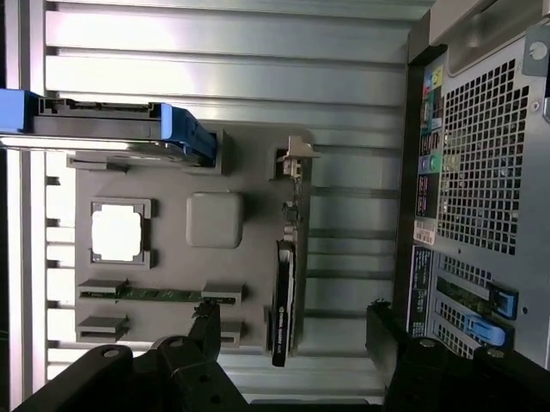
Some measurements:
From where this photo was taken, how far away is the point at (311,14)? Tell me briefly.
Somewhere near 31.0 cm.
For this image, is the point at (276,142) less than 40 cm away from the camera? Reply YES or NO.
YES.
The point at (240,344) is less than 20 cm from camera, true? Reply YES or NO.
NO.
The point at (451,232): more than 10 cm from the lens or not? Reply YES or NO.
YES.
